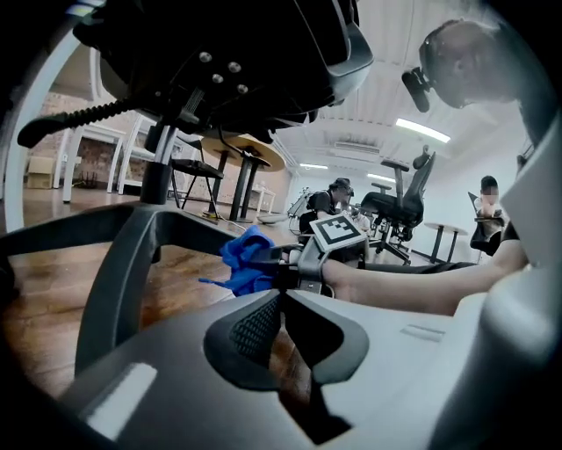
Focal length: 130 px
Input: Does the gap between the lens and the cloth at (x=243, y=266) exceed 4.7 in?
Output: Yep.
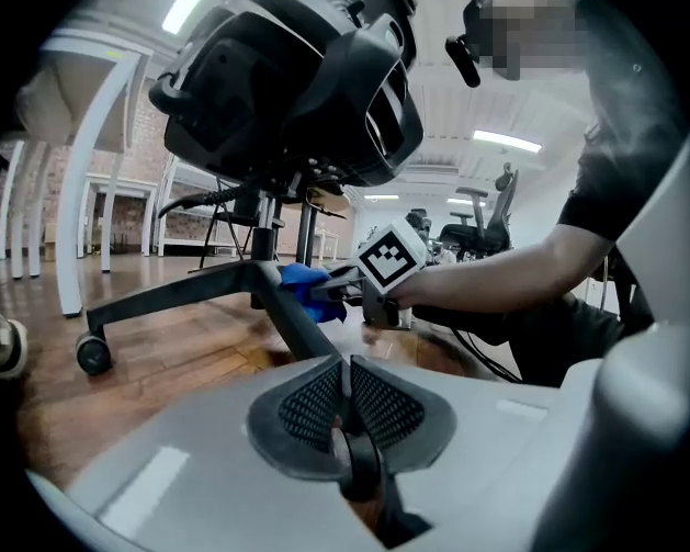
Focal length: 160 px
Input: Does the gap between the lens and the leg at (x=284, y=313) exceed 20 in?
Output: Nope.
